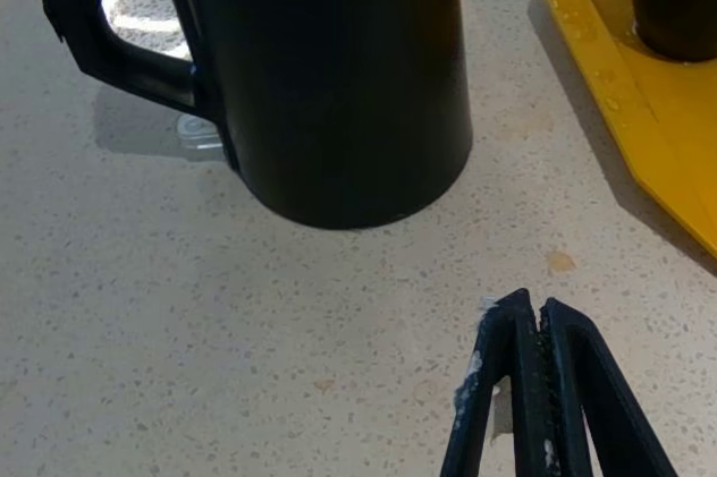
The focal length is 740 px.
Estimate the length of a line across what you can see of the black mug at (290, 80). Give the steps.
Real span ≈ 17.5 cm
Endpoints: (102, 80), (465, 80)
Span in pixels = 465 - 102 = 363 px
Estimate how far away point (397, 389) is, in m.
0.346
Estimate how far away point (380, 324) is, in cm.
36.3
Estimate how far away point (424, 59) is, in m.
0.331
